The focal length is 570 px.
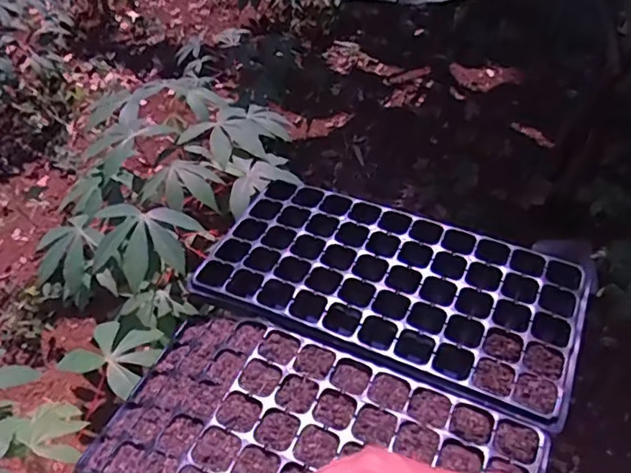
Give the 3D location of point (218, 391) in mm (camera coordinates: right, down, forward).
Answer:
(-122, 195, 720)

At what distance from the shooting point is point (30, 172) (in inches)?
80.36

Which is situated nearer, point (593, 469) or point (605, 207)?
point (605, 207)

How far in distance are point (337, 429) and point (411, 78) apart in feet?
6.73

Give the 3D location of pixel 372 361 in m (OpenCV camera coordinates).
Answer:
(0.074, 0.162, 0.740)

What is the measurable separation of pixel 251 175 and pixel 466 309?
55.8 cm

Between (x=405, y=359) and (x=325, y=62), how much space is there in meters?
2.09

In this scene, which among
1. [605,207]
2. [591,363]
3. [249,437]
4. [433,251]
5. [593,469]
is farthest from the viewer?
[591,363]

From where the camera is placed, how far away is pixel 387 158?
2085 mm

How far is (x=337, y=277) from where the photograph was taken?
831mm

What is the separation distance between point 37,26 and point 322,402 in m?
2.11

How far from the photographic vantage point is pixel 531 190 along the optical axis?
1876mm

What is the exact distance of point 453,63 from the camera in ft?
8.32

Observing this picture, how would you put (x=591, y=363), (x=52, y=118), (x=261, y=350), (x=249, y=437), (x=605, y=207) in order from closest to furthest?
(x=249, y=437)
(x=261, y=350)
(x=605, y=207)
(x=591, y=363)
(x=52, y=118)

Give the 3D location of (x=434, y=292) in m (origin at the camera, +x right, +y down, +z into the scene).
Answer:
(0.168, 0.079, 0.807)

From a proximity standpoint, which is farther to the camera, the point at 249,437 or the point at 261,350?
the point at 261,350

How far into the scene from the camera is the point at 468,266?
0.84m

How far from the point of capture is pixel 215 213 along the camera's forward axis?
1.10 m

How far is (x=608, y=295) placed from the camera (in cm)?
101.9

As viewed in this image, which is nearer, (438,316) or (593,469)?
(438,316)

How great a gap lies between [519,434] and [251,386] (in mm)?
327

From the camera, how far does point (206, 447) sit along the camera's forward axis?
0.67 meters

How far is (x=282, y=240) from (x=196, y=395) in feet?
0.91
